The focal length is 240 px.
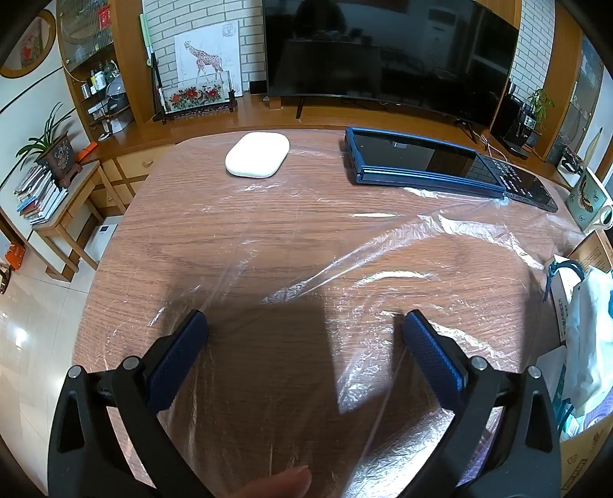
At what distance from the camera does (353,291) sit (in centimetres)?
12.3

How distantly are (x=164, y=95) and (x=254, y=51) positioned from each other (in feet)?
1.838

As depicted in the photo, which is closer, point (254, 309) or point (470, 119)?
point (254, 309)

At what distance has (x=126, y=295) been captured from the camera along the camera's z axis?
11.7 cm

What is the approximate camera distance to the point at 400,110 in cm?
101.9

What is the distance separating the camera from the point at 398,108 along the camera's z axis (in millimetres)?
1027

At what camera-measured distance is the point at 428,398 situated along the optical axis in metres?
0.088

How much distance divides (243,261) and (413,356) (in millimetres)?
107

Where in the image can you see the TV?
[383, 50]

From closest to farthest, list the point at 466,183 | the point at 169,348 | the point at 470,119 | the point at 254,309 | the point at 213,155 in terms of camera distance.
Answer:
the point at 169,348, the point at 254,309, the point at 466,183, the point at 213,155, the point at 470,119

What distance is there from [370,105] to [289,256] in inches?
47.87

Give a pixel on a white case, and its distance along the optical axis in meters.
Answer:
(257, 155), 0.172 meters

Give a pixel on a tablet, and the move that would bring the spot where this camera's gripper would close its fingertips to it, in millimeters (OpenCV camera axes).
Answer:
[422,161], offset (99, -109, 40)

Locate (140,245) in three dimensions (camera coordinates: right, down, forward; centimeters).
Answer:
(-11.8, -0.4, 14.0)

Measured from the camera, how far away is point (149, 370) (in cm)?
6.0

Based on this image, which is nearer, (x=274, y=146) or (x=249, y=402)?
(x=249, y=402)

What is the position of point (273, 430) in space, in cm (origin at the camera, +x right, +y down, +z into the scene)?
(-1.4, 8.1, 8.2)

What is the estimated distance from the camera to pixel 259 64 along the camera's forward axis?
1038 mm

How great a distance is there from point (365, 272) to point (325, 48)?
1.029m

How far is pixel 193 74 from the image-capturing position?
3.225ft
